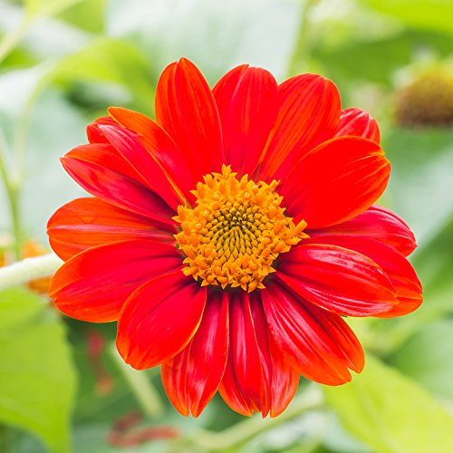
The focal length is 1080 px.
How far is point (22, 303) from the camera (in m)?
0.254
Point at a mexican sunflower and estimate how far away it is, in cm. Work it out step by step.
Position in the image: (233, 236)
Opposite edges: (72, 200), (418, 282)
Span in pixels = sqrt((418 - 72)^2 + (282 - 200)^2) = 356 px
Physical span: about 7.1 cm
Depth = focal length * physical span / span in pixels = 1080 * 7.1 / 356 = 21.5 cm
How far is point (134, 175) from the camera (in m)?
0.217
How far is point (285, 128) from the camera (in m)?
0.220
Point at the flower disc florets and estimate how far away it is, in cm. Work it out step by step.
Position in the image: (235, 231)
Opposite edges: (183, 270), (281, 197)
Span in pixels = sqrt((281 - 183)^2 + (270 - 197)^2) = 122 px
Physical span: about 2.5 cm
Depth = focal length * physical span / span in pixels = 1080 * 2.5 / 122 = 22.1 cm
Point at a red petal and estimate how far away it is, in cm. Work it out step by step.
Position in the image: (109, 277)
Opposite edges: (55, 302), (175, 247)
Span in pixels = sqrt((175 - 55)^2 + (302 - 247)^2) = 132 px
Physical span: about 2.5 cm
Depth = focal length * physical span / span in pixels = 1080 * 2.5 / 132 = 20.5 cm
